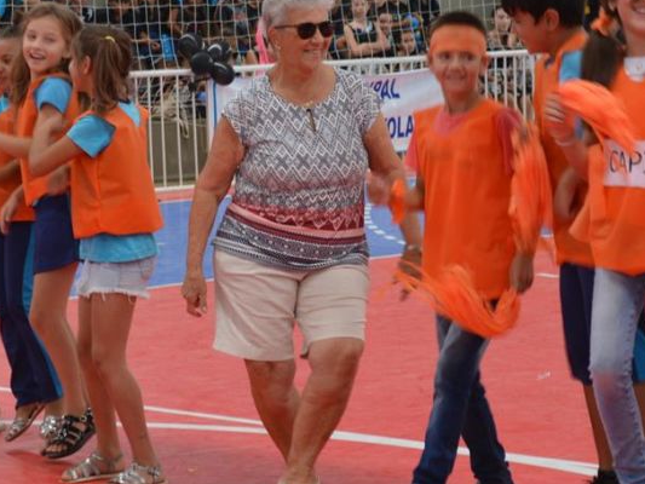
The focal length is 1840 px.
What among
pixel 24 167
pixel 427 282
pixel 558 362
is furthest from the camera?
pixel 558 362

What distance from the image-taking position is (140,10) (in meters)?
19.8

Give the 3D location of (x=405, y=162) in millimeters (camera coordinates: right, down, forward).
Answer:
(278, -264, 6126)

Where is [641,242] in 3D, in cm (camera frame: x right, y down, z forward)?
(88, 0, 509)

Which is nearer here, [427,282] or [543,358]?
[427,282]

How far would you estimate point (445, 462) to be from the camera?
5663 mm

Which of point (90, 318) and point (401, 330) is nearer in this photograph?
point (90, 318)

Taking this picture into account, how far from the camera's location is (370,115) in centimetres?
612

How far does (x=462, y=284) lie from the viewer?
5.56m

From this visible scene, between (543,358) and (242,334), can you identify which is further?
(543,358)

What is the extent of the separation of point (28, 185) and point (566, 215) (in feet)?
7.22

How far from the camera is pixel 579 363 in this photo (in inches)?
230

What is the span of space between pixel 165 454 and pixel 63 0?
11.9 meters

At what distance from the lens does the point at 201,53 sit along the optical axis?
1331 centimetres

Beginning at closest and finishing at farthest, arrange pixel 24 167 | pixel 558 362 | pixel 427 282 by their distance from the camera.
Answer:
pixel 427 282, pixel 24 167, pixel 558 362

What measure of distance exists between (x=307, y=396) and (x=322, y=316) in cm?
26

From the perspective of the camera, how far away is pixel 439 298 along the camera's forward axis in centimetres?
556

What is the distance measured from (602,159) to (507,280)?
2.02 feet

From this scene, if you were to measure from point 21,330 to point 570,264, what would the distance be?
2.52m

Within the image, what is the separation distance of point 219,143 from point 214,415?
1.90 m

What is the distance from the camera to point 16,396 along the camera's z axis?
7.41 m

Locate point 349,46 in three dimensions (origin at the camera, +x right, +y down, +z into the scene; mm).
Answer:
(285, -2087, 19597)

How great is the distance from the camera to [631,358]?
5.22 m
